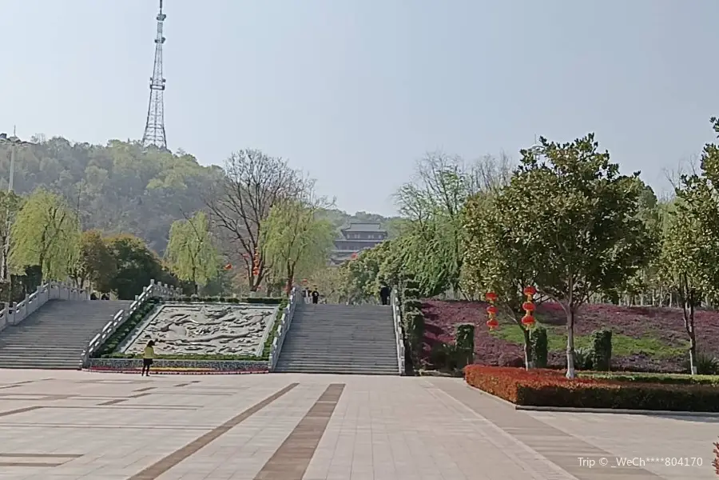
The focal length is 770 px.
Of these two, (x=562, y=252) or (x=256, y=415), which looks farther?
(x=562, y=252)

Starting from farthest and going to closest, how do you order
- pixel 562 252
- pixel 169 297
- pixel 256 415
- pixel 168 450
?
1. pixel 169 297
2. pixel 562 252
3. pixel 256 415
4. pixel 168 450

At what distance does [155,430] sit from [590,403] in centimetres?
878

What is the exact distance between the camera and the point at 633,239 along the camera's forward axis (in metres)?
17.6

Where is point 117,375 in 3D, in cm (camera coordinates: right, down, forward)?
(-799, 448, 2534)

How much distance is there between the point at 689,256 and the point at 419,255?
2604 cm

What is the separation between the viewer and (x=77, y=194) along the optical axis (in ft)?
262

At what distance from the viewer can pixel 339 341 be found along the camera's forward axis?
104 feet

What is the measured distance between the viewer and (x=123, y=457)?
346 inches

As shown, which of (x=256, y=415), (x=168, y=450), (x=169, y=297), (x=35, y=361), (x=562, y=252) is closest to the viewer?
(x=168, y=450)

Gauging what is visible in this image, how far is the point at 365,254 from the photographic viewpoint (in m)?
62.6

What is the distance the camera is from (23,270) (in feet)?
141

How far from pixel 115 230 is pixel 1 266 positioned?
30898 mm

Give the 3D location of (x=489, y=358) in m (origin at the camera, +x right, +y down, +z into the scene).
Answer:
(5.12, 4.65, 30.23)

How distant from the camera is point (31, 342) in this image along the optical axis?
30.9 meters

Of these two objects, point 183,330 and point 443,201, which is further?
point 443,201

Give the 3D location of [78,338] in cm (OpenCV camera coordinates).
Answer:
(-1148, 403, 3134)

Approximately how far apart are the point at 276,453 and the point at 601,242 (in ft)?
35.2

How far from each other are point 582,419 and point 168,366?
1812 centimetres

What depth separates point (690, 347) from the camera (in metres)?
28.5

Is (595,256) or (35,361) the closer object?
(595,256)

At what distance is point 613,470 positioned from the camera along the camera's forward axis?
8.52 metres

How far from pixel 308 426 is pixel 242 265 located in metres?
57.7
